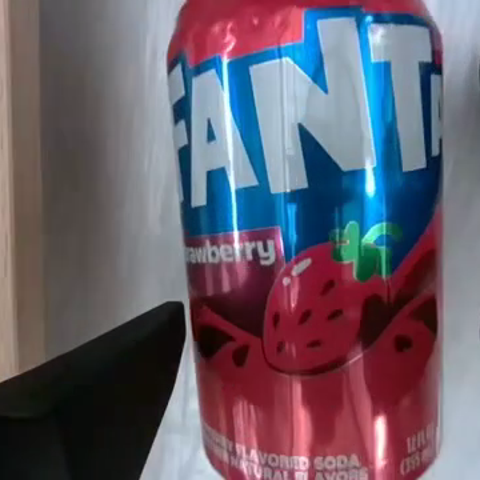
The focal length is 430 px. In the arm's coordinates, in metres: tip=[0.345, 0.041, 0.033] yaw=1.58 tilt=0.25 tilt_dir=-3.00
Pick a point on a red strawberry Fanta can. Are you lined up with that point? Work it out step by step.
Red strawberry Fanta can: pixel (306, 240)
Going straight down, the gripper lands at: (328, 319)
Offset right in the picture ≈ -0.006 m
Offset up in the picture ≈ 0.023 m
Picture right, in the arm's axes = (cos(yaw), sin(yaw)) = (cos(1.58), sin(1.58)) = (-0.009, 1.000)
Picture up, in the arm's axes = (-sin(yaw), cos(yaw)) = (-1.000, -0.009)
Move = offset right × picture right + offset up × picture up = -0.006 × (-0.009, 1.000) + 0.023 × (-1.000, -0.009) = (-0.023, -0.006) m
Target = tip + move = (0.345, 0.041) + (-0.023, -0.006) = (0.322, 0.035) m
Length of the move = √((-0.023)² + (-0.006)²) = 0.024 m
Lined up (within 0.02 m)? 0.024 ≥ 0.02, so no
